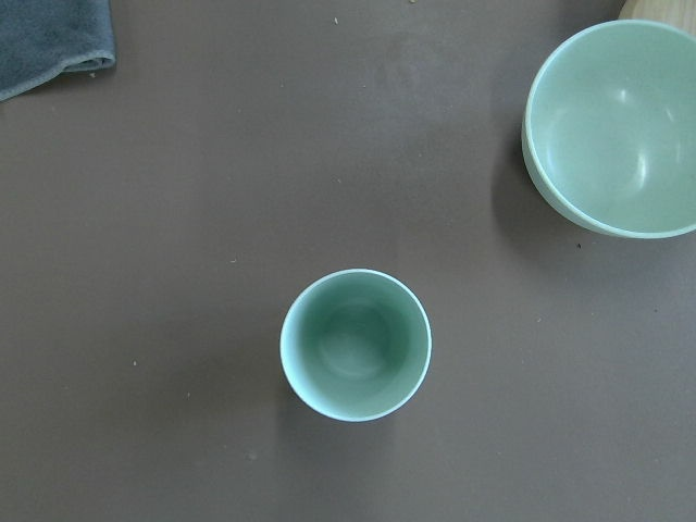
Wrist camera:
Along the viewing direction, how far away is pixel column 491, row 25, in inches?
14.3
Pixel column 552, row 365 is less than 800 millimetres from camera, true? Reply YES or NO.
YES.
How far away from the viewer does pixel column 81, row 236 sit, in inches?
13.7
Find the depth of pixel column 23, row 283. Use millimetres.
345
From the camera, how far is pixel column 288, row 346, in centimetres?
26.2
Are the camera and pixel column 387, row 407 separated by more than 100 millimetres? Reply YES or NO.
YES.
